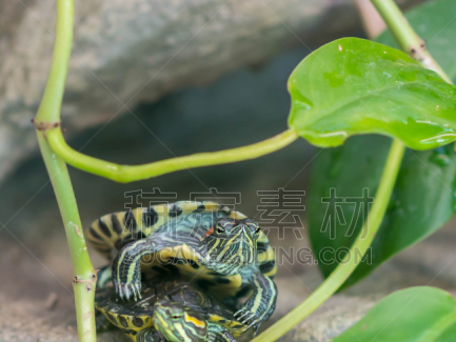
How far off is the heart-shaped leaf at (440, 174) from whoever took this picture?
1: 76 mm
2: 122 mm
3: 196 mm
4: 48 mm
3: 196 mm
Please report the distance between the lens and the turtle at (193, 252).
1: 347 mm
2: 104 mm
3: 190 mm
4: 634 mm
3: 190 mm
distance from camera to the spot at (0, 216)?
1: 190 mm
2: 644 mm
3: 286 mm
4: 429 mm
3: 286 mm
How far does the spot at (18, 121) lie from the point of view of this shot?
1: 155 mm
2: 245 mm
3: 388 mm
2: 245 mm
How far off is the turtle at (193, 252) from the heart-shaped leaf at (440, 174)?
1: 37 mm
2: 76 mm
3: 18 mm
2: 76 mm
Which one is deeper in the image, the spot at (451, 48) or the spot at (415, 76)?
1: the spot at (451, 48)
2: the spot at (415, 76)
1: the spot at (451, 48)
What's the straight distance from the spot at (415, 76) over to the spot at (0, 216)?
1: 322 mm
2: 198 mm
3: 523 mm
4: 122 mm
2: 198 mm
